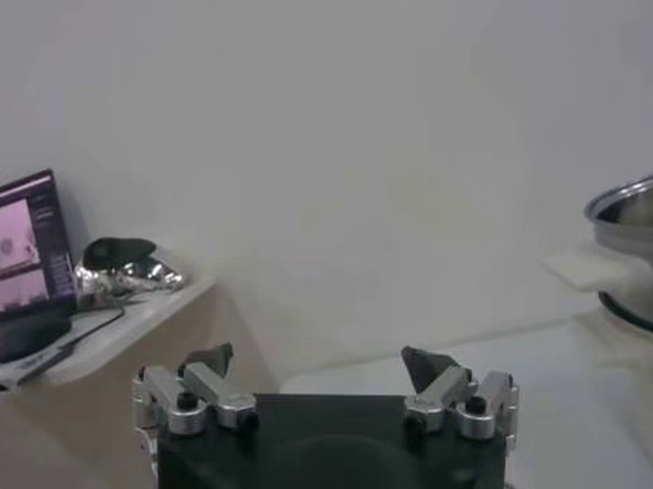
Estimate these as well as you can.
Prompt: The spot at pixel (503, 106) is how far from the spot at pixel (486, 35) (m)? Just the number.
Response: 0.103

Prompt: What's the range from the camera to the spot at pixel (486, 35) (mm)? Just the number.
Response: 628

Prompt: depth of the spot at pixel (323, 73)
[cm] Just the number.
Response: 67.9

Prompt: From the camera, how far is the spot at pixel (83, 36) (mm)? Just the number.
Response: 741

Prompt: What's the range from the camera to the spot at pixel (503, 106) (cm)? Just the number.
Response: 64.0

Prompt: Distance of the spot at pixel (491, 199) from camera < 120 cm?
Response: yes

